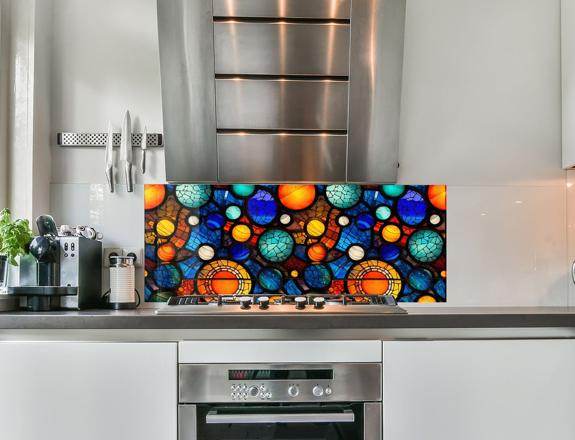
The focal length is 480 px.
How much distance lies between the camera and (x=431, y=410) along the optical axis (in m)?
1.52

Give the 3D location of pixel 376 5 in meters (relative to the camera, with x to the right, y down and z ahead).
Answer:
(0.35, -0.84, 1.87)

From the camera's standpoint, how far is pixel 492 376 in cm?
154

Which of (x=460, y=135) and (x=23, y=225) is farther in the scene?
(x=460, y=135)

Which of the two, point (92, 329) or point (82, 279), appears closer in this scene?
point (92, 329)

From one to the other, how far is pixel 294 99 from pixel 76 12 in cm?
106

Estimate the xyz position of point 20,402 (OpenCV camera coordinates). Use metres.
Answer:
(-0.83, 0.57, 1.49)

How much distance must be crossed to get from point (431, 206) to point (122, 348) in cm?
138

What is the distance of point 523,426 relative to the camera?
1532 mm

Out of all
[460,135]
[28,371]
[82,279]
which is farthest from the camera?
[460,135]

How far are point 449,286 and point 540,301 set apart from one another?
1.34ft

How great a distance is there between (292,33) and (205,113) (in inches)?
18.4

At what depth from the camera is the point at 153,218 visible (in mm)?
2077

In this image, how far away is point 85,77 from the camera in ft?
6.86

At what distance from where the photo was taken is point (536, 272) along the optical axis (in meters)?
2.10

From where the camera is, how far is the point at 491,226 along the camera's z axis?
211 cm

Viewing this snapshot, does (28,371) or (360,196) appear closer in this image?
(28,371)

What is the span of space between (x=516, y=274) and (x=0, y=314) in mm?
2013

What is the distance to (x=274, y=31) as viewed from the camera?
187 cm

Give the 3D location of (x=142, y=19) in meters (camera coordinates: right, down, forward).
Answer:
(-0.64, -0.89, 2.11)

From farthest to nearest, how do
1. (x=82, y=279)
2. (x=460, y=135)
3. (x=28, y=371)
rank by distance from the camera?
(x=460, y=135)
(x=82, y=279)
(x=28, y=371)

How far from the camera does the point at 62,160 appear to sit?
2075 mm

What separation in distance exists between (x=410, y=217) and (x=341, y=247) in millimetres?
332
